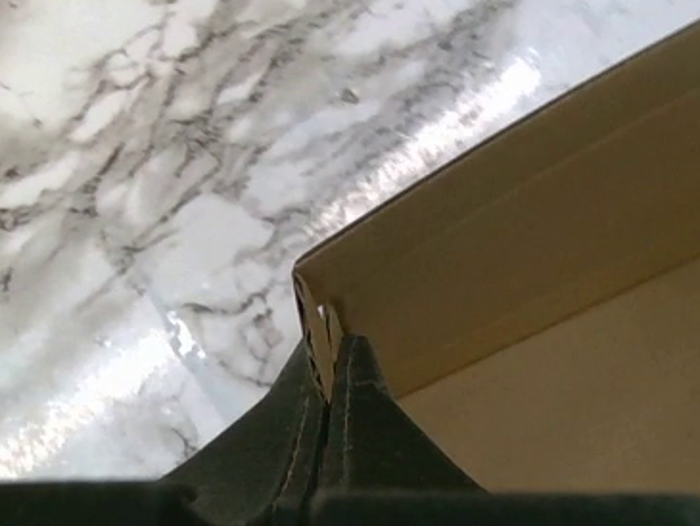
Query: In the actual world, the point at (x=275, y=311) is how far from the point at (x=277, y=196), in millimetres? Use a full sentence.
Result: The point at (x=275, y=311) and the point at (x=277, y=196) sit about 40 millimetres from each other.
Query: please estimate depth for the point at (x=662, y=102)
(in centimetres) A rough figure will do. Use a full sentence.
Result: Seen from the camera, the point at (x=662, y=102) lies at a depth of 15 centimetres.
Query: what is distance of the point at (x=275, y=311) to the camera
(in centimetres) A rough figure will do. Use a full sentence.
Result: Measured from the camera, the point at (x=275, y=311) is 26 centimetres away.
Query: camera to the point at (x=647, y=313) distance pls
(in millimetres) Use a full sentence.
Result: The distance from the camera to the point at (x=647, y=313) is 227 millimetres.
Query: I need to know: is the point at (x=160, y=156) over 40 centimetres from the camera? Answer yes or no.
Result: no
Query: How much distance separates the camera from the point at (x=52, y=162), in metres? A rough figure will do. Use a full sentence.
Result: The point at (x=52, y=162) lies at roughly 0.26 metres from the camera.
